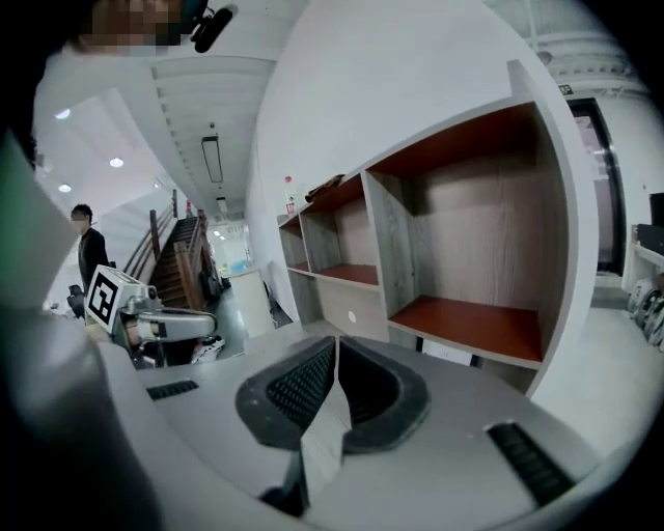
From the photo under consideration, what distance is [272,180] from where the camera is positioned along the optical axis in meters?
1.19

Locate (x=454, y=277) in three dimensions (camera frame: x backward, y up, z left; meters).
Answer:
(-0.276, -0.034, -0.247)

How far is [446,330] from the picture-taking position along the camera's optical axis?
0.676ft

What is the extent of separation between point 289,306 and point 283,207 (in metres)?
1.05

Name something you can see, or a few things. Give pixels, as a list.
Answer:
- person [92,250]

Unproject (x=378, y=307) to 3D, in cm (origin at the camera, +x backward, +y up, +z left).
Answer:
(-49.1, -15.2, -14.1)

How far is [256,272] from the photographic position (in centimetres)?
146.6

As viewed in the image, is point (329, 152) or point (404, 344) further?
point (329, 152)

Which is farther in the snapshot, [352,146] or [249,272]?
[249,272]

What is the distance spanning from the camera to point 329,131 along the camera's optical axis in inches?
18.78

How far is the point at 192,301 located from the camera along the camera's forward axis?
5.925ft

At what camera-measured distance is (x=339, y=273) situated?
1.498 feet

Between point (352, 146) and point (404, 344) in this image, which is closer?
point (404, 344)

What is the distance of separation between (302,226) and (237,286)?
4.008ft

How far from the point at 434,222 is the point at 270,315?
1.75 metres

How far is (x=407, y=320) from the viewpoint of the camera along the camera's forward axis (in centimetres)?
26.2

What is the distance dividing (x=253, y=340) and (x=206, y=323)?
27.77 inches

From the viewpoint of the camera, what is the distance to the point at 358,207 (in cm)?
46.4
